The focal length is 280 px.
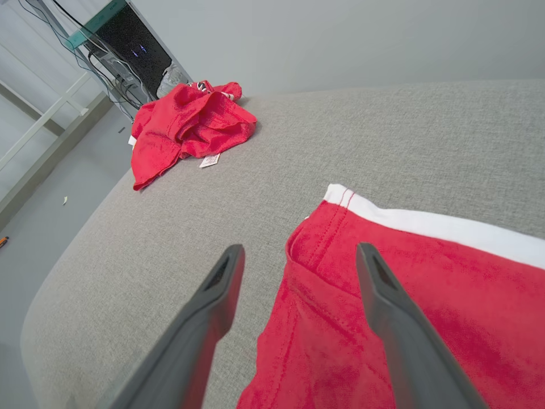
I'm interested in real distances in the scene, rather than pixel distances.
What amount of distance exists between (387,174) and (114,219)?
1.237 feet

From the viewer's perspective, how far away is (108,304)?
0.305 m

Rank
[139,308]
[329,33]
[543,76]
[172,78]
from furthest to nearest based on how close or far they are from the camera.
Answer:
[172,78] → [329,33] → [543,76] → [139,308]

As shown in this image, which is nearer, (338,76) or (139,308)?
(139,308)

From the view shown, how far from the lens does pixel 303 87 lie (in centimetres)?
72.8

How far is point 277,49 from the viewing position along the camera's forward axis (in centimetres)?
68.8

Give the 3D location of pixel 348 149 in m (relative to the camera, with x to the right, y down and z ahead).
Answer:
(0.071, -0.051, 0.260)

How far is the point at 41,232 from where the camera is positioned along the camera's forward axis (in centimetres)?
163.0

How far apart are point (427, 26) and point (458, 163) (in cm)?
40.5

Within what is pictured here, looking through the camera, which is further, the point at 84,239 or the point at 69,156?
the point at 69,156

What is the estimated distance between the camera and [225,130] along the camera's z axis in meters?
0.372

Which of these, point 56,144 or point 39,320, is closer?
point 39,320

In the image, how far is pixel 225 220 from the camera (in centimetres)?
28.0

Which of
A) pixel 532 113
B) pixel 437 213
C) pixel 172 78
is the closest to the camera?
pixel 437 213

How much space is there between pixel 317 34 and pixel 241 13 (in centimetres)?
19.0

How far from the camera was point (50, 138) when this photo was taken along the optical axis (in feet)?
7.458

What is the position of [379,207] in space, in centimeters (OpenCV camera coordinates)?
(7.9, 0.2, 20.1)

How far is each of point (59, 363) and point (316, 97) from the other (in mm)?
433

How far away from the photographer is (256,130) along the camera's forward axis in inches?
14.49

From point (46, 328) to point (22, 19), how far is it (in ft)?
8.486

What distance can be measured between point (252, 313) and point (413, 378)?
15.8 centimetres

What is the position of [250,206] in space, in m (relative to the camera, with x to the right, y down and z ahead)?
(-0.021, 0.002, 0.274)

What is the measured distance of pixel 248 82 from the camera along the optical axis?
83.7 cm
